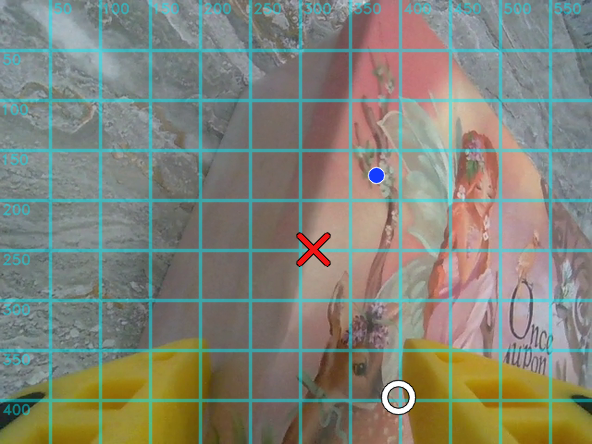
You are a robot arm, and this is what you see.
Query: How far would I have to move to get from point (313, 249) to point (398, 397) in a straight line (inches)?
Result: Roughly 2.2 inches
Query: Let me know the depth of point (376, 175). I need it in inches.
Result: Roughly 4.1 inches
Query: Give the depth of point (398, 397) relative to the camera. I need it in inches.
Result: Roughly 4.2 inches
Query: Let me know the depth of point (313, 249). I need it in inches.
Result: Roughly 3.5 inches
